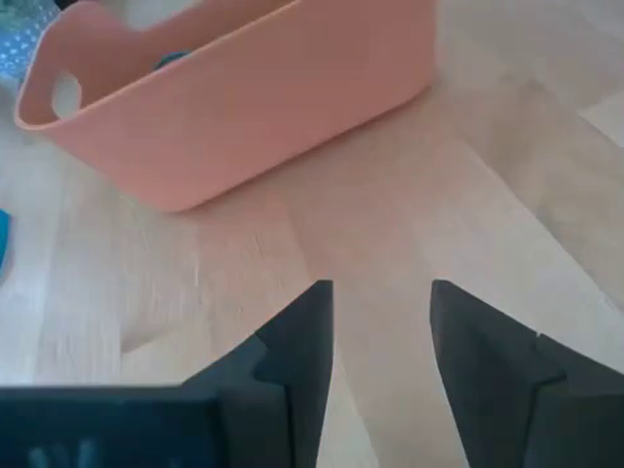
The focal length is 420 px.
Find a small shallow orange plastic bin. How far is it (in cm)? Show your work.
Location: (298, 66)
Edges: (17, 105), (398, 105)
Span in the image = 398 - 17 = 381 px
True span ≈ 18.1 cm
Depth = focal length · true span / span in the image = 420 · 18.1 / 381 = 20.0 cm
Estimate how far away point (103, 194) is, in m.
0.273
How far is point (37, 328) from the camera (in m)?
0.218
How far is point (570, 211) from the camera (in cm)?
16.6
